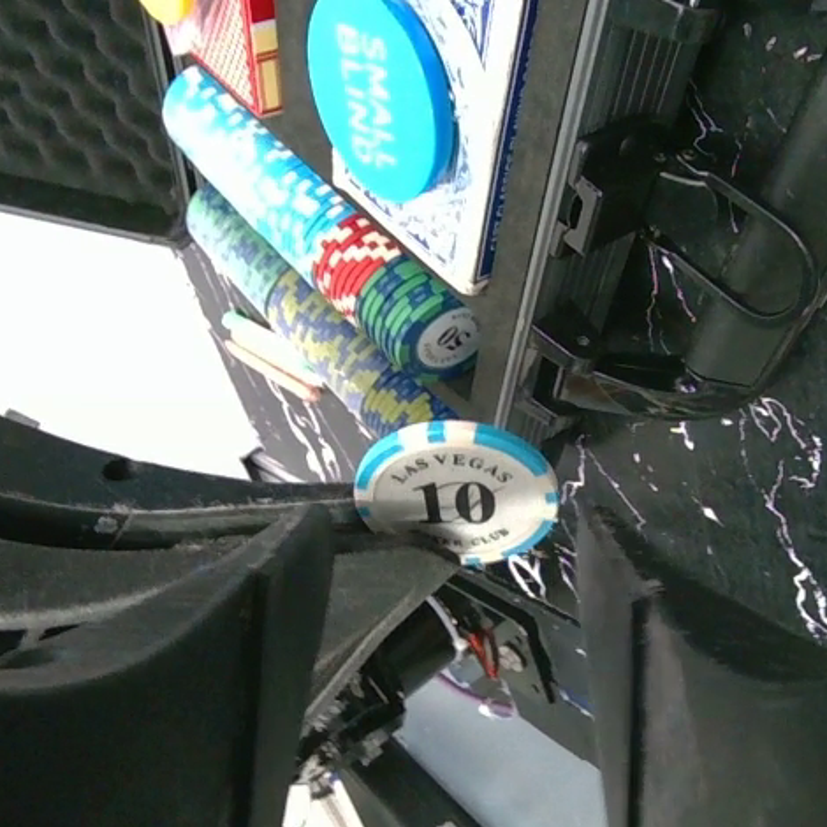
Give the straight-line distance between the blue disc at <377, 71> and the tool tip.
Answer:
~4.1in
